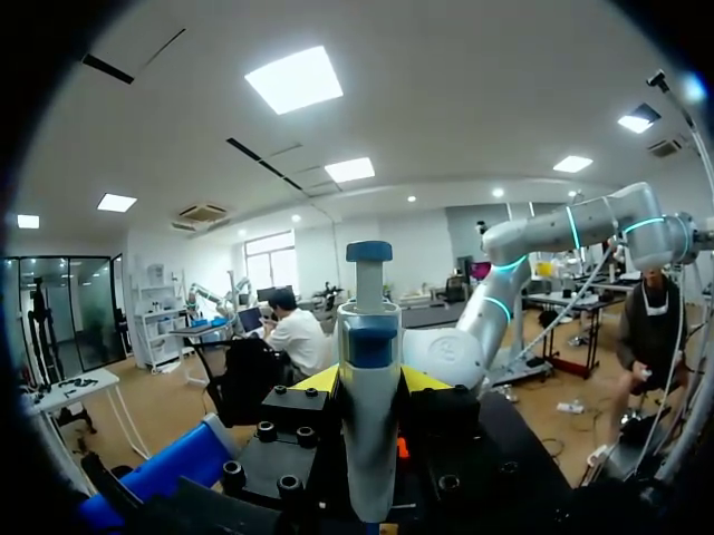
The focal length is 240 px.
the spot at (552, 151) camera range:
223.3 centimetres.
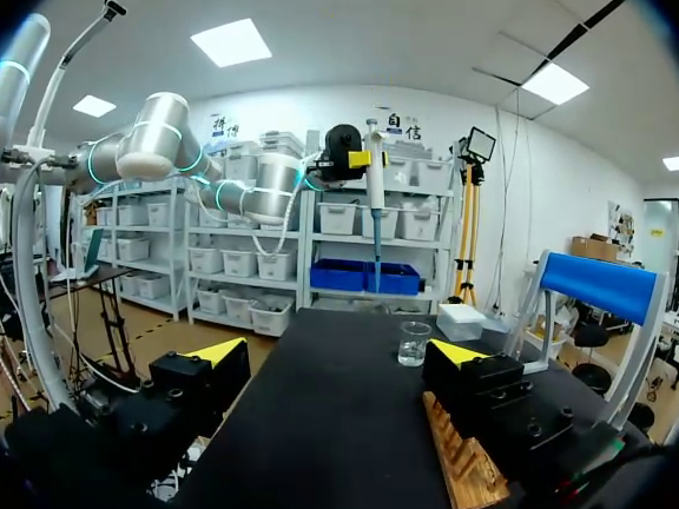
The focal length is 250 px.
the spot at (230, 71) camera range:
192.9 centimetres.
